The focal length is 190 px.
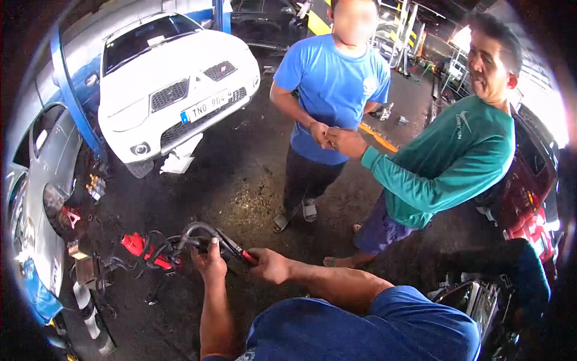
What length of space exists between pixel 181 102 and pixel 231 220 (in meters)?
1.046

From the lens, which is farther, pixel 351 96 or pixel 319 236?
pixel 319 236

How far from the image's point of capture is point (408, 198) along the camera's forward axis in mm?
455

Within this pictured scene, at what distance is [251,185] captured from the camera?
175.0 centimetres

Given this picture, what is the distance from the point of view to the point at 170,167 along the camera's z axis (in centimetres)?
175.7

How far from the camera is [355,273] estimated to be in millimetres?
348

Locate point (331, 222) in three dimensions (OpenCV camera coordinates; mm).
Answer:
(379, 301, 1624)

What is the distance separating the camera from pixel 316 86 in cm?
64.9

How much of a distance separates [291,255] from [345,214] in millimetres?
621

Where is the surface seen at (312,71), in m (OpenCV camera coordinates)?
(0.086, -0.444, 0.595)

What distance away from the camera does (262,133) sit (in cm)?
226.0

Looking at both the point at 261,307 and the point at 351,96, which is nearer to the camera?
the point at 261,307

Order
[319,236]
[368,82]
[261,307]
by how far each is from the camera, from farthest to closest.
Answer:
[319,236] > [368,82] > [261,307]

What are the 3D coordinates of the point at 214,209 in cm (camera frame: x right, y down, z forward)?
(-67.5, 18.4, 155.9)

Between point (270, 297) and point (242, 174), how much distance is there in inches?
61.27

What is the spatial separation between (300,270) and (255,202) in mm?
1316

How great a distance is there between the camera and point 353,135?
1.858ft

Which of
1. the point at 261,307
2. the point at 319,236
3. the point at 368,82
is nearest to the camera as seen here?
the point at 261,307

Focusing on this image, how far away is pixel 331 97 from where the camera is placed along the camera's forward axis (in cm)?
66.4

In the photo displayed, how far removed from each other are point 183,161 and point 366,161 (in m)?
1.917

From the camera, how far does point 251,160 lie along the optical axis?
75.84 inches

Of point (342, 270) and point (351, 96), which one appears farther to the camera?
point (351, 96)

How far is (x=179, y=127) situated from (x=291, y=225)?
1.220m
